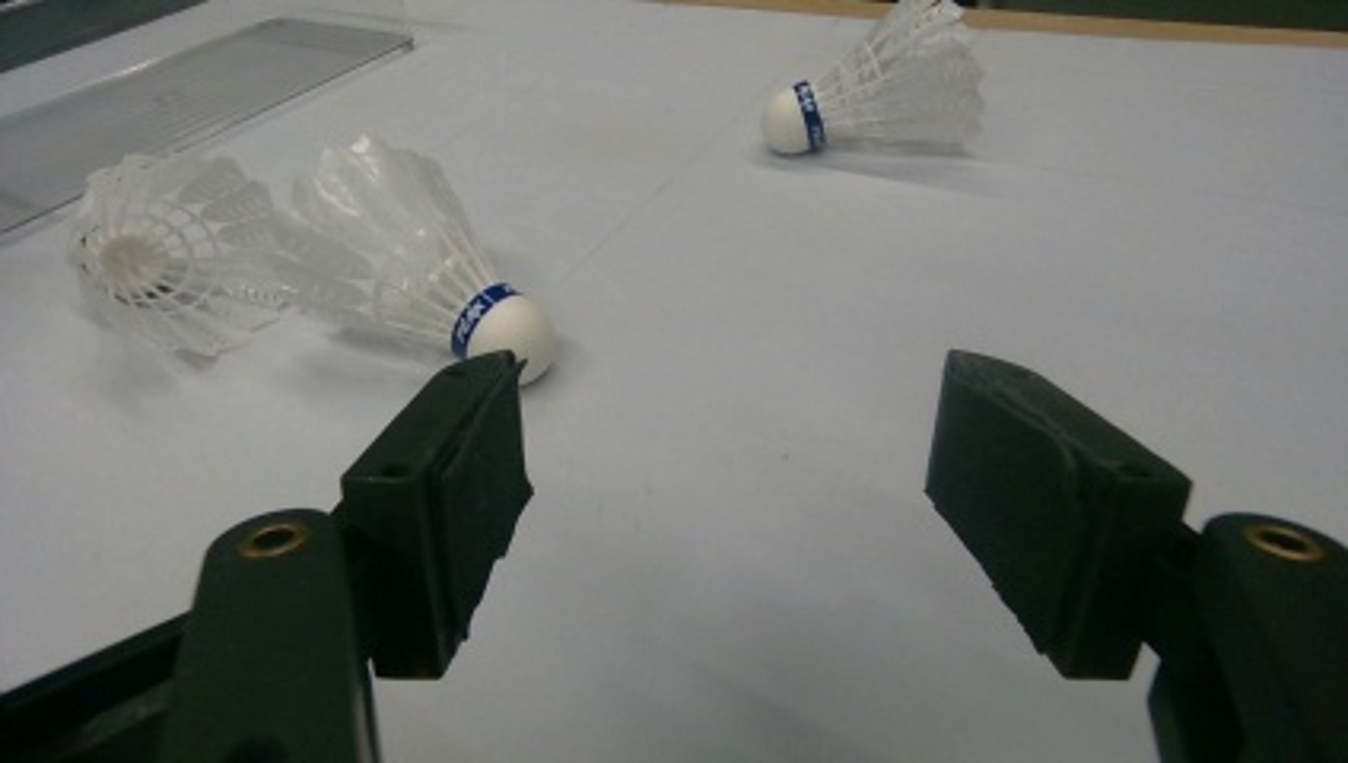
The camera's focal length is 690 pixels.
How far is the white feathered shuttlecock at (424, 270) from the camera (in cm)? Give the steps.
True size ~ 4.6 cm
Endpoints: (402, 338), (450, 193)
Size in the image = sqrt((450 - 402)**2 + (338 - 193)**2) = 153 px
Distance from the camera = focal length * true size / size in the image = 690 * 4.6 / 153 = 20.7 cm
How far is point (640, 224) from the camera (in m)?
0.260
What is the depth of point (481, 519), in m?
0.081
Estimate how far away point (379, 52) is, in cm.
42.6
